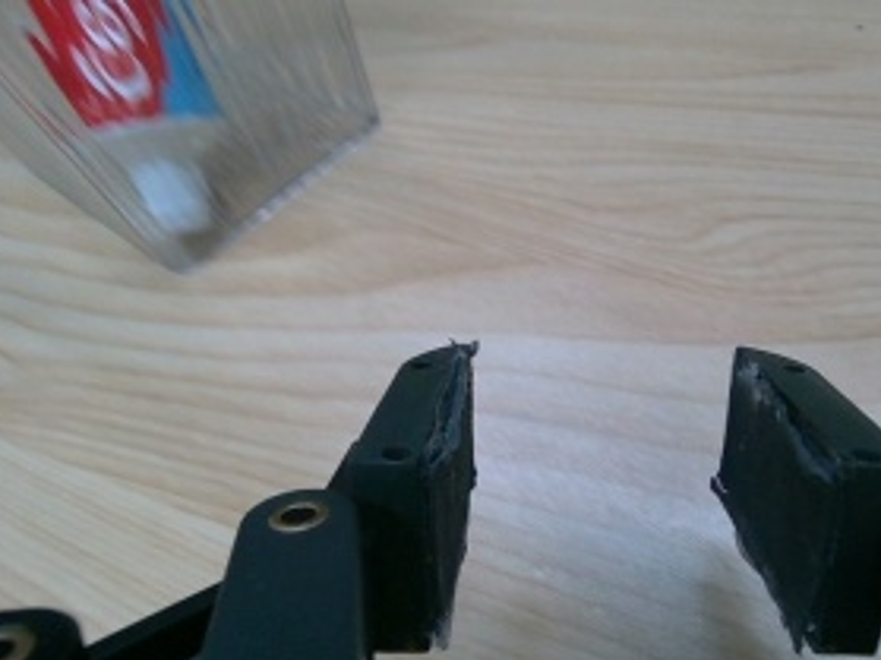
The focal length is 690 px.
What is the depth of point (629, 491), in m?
0.133
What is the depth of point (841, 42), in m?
0.207
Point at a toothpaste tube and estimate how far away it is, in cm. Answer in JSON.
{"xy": [112, 42], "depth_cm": 15.6}
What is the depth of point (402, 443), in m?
0.078
